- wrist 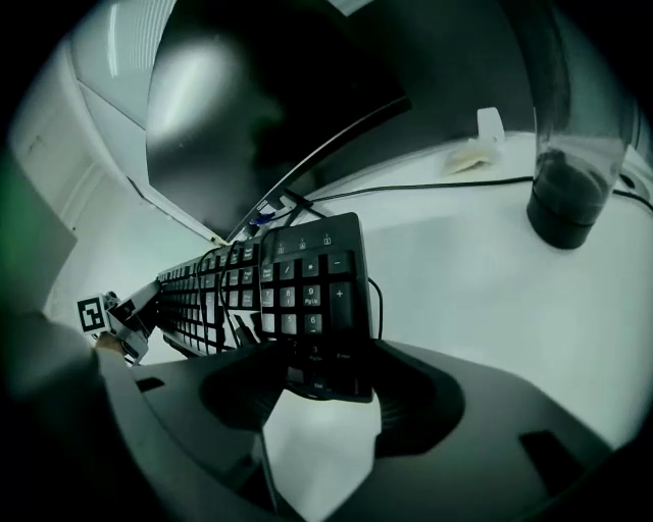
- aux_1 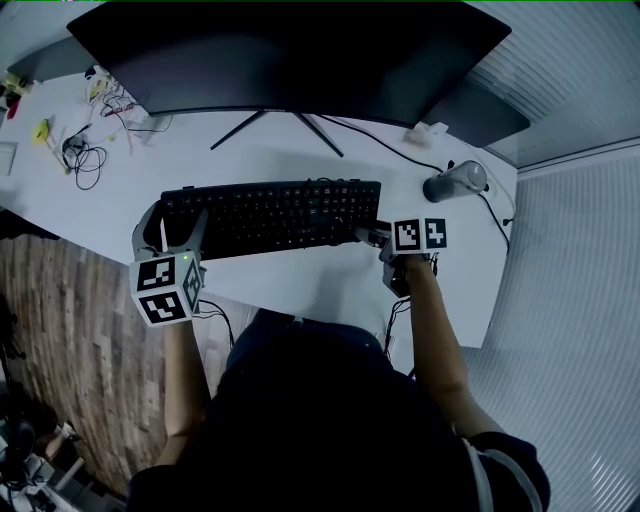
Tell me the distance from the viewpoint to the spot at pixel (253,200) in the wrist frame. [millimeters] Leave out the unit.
291
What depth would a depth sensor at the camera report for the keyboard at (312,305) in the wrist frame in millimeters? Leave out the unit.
89
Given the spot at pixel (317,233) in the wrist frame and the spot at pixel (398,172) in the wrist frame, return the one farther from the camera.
spot at pixel (398,172) in the wrist frame
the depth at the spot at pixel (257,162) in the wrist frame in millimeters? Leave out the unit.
214
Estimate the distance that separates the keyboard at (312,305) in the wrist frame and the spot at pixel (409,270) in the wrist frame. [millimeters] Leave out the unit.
118
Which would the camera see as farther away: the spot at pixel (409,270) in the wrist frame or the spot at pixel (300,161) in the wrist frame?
spot at pixel (300,161) in the wrist frame
